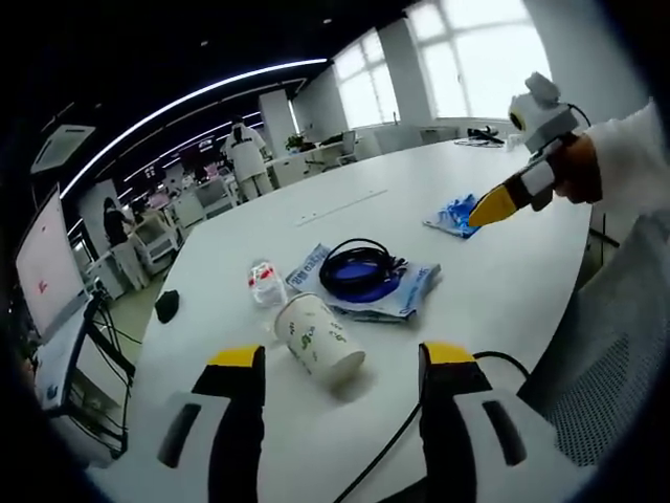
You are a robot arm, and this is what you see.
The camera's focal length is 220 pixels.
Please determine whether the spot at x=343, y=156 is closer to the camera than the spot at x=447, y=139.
Nope.
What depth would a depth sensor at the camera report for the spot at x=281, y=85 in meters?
4.45 meters.
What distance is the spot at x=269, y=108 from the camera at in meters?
4.74 meters.
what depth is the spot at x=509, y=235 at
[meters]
0.33 meters.
